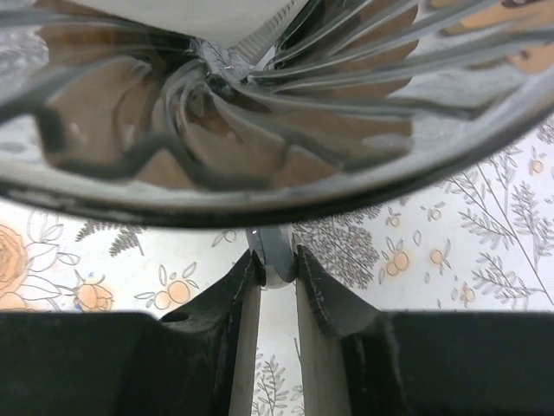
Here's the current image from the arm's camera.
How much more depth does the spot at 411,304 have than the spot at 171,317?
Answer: 13.3 cm
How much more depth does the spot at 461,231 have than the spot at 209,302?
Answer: 13.0 cm
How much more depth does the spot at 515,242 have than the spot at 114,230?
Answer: 4.0 cm
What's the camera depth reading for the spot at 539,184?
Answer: 22.7 cm
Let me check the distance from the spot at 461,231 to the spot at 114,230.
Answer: 20.8 cm
